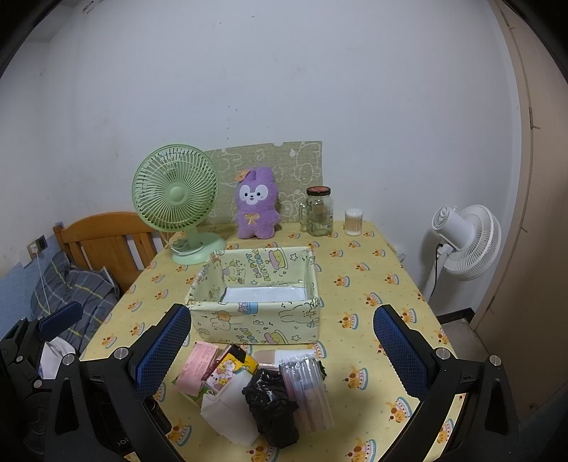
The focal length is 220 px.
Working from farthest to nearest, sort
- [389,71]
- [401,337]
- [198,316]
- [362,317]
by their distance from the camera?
[389,71] → [362,317] → [198,316] → [401,337]

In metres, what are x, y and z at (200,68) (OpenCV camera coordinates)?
(-0.273, -0.582, 0.514)

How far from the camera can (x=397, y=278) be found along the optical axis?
1.467ft

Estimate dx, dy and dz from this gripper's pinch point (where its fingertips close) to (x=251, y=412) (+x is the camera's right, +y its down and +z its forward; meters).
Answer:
(-0.037, 0.161, 0.069)

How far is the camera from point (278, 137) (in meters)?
0.638

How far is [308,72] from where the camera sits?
529mm

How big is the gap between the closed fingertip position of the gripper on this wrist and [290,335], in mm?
209

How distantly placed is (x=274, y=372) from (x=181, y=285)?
351mm

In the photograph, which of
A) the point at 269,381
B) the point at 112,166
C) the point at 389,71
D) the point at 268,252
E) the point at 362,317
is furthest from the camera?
the point at 112,166

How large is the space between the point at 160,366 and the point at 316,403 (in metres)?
0.210

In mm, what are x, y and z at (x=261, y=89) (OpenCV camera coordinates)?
(-65, -483, 562)

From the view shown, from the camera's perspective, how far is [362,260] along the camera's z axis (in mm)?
524

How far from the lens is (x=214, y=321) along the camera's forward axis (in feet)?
0.977

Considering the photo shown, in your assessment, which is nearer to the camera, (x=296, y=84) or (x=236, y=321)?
(x=236, y=321)

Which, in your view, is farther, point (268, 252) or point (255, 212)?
point (255, 212)

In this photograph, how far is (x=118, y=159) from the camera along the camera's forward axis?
2.141ft

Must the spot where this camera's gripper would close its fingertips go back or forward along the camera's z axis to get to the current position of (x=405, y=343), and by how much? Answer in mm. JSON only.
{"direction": "back", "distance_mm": 55}

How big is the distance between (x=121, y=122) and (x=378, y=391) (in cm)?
107.6

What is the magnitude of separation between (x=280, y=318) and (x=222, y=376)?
0.115 meters

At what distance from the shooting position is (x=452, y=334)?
972 millimetres

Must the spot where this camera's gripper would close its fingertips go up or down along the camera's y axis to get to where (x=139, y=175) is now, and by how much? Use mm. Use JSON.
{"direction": "up", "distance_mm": 188}

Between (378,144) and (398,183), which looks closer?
(378,144)

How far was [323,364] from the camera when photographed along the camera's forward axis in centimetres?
28.9

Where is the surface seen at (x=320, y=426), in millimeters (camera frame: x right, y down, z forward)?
(45, 216, 189)

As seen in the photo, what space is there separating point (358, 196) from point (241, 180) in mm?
399

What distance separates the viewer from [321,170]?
2.249 ft

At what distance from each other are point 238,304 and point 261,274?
0.500 ft
